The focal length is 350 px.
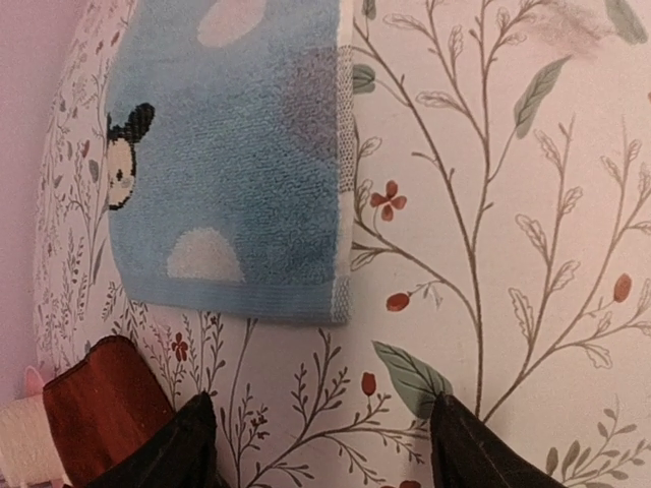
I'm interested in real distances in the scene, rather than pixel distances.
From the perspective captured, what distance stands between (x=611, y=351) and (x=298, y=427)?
0.380ft

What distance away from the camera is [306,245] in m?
0.125

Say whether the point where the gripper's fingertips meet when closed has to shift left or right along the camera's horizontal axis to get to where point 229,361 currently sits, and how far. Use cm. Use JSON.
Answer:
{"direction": "left", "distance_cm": 4.2}

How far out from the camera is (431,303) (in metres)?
0.103

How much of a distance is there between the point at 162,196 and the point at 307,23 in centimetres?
10.8

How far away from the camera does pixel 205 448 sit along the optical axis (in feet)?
0.271

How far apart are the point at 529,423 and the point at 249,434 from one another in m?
0.115

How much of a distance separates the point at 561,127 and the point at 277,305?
0.117 m

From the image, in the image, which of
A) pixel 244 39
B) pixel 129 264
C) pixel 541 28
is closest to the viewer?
pixel 541 28

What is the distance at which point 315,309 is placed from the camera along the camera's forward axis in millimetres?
123

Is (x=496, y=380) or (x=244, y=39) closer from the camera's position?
(x=496, y=380)

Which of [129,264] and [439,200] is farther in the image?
[129,264]

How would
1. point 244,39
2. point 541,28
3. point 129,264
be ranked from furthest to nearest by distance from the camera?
point 129,264 → point 244,39 → point 541,28

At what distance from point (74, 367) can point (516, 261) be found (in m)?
0.297

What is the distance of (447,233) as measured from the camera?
4.01 inches

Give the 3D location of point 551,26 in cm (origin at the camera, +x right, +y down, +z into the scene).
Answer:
(7.7, -7.1, 8.3)

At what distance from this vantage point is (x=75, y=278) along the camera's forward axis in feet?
0.789

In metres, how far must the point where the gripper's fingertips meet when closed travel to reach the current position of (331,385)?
0.025

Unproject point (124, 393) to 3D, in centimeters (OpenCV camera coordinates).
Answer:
(-10.7, 8.4, 15.4)

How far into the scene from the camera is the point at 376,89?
115mm

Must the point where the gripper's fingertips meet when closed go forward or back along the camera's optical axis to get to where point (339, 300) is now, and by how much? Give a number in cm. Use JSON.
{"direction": "forward", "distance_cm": 2.5}

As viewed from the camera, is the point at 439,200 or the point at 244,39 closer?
the point at 439,200

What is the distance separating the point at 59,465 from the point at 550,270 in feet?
1.441

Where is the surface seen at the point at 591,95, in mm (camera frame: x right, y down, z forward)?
(83, -44, 78)

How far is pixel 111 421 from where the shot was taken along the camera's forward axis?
0.653 ft

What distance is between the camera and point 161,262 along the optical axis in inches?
6.54

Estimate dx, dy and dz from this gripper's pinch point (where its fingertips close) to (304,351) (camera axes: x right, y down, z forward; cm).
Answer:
(-0.7, -1.0, 3.1)
